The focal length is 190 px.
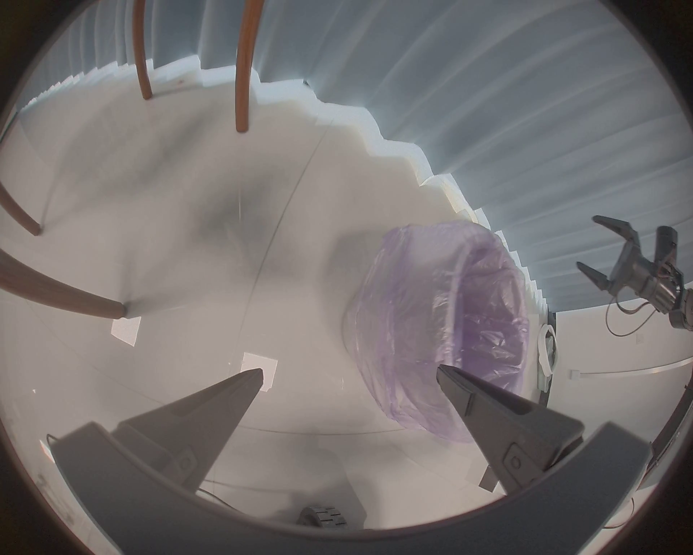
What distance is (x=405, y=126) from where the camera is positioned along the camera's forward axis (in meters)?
0.42

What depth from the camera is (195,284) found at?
0.800ft

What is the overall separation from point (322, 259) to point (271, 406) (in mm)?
275

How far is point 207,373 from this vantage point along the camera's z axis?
231 millimetres

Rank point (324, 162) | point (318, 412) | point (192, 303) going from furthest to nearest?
point (324, 162)
point (318, 412)
point (192, 303)

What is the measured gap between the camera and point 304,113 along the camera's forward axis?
0.38 m

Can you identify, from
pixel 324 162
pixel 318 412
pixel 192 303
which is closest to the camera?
pixel 192 303

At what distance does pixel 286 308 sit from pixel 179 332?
0.591 feet

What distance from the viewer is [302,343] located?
12.09 inches

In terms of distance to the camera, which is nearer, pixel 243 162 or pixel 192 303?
pixel 192 303

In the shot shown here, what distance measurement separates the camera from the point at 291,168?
0.34 metres

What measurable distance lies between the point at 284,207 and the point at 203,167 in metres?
0.18

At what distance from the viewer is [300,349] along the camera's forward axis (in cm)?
30.4

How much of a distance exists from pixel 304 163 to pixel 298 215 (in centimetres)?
12.8

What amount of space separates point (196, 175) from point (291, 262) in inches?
9.72

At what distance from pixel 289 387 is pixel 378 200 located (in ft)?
1.45

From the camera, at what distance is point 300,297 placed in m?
0.32

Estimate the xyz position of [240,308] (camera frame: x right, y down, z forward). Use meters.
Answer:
(-0.169, 0.048, 0.271)

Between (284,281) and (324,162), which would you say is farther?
(324,162)

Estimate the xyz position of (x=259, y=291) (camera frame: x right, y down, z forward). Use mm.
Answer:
(-142, 21, 288)

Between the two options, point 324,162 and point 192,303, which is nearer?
point 192,303

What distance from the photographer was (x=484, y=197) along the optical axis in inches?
20.97

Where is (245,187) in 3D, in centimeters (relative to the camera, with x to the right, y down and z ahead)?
(-18.6, -16.6, 29.6)
